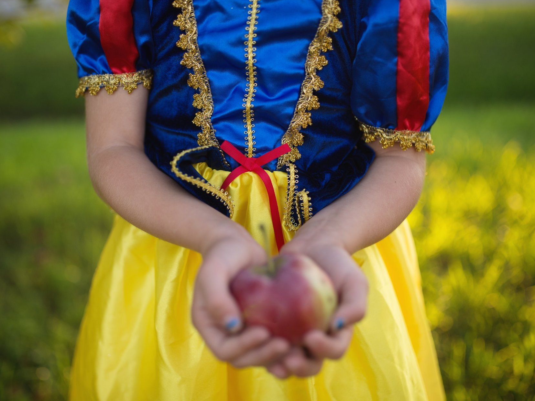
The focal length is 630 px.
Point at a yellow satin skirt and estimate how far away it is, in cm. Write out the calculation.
Position in the image: (181, 362)
Edges: (85, 318), (430, 331)
Size in the image = √((430 − 85)² + (331 − 318)²) = 345 px
Physical size ≈ 31.3 cm
Depth = focal length × physical size ÷ size in the image = 630 × 31.3 ÷ 345 = 57.2 cm
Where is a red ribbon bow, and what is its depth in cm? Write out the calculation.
Position in the image: (263, 176)
Edges: (226, 141), (283, 244)
Size in the image = √((283 − 226)² + (244 − 141)²) = 118 px
Physical size ≈ 10.2 cm
Depth = focal length × physical size ÷ size in the image = 630 × 10.2 ÷ 118 = 54.5 cm
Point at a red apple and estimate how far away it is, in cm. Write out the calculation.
Position in the image: (286, 296)
Edges: (230, 286), (335, 305)
Size in the image = √((335 − 230)² + (305 − 286)²) = 107 px
Physical size ≈ 7.0 cm
Depth = focal length × physical size ÷ size in the image = 630 × 7.0 ÷ 107 = 41.2 cm
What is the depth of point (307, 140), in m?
0.547
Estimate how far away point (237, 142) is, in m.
0.554
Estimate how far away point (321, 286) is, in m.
0.410
